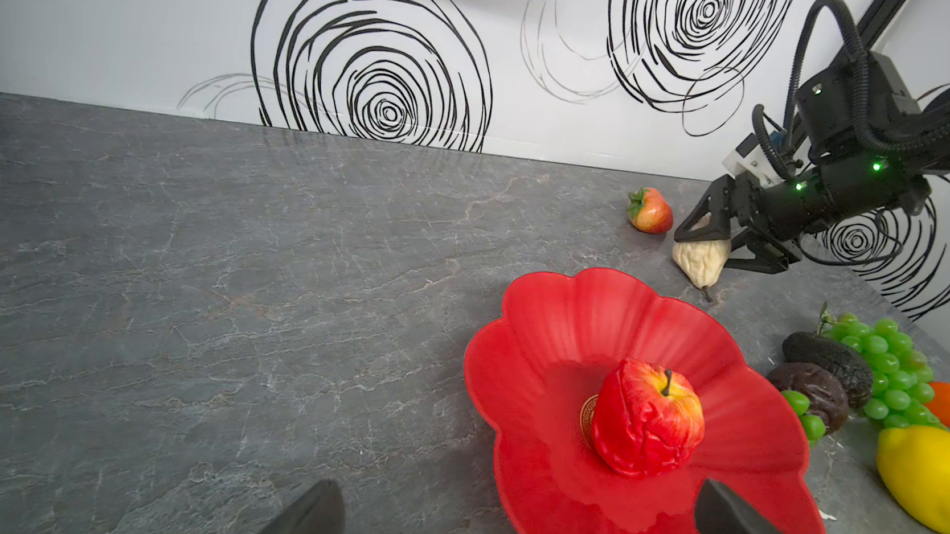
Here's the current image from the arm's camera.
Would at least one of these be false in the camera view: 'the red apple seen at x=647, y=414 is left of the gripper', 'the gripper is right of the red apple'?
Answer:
yes
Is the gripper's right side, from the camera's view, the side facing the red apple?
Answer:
yes
